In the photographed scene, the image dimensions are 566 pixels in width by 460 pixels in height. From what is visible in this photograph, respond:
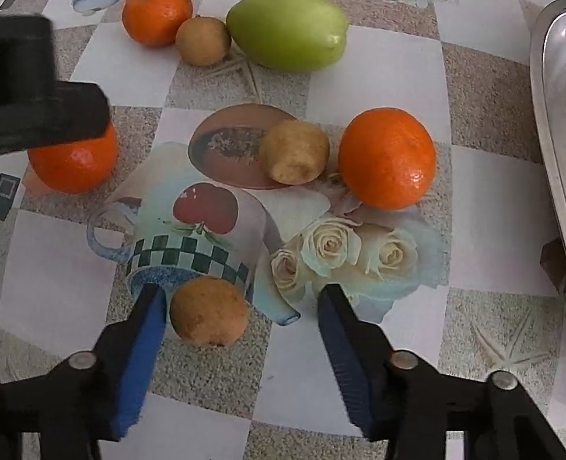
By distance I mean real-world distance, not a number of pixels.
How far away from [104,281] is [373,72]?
15.3cm

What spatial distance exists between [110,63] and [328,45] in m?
0.118

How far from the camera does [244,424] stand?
0.400 feet

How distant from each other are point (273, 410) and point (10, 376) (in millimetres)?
128

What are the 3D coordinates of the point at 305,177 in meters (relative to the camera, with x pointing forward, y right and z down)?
(0.132, 0.008, -0.019)

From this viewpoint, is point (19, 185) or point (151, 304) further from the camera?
point (19, 185)

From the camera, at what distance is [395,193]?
0.117 metres

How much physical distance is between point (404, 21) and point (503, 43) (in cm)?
6.3

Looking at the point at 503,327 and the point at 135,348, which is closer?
the point at 135,348

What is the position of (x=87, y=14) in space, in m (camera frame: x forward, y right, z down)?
(0.175, -0.123, -0.138)

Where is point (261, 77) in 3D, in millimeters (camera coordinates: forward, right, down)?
(155, -9, -70)

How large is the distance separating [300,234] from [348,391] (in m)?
0.065

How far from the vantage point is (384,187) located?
0.382 feet

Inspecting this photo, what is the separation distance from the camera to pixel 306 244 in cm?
13.7

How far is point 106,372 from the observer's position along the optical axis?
0.072 m

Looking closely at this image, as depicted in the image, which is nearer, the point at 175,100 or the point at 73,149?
the point at 73,149

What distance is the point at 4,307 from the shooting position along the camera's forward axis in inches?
5.31

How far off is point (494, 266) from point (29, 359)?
0.210 meters

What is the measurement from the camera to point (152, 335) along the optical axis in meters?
0.099

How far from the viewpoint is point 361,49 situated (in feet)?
0.512

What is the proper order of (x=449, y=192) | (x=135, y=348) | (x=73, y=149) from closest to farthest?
(x=135, y=348)
(x=73, y=149)
(x=449, y=192)

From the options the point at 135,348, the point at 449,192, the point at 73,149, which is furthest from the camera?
the point at 449,192

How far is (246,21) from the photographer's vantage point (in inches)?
5.08
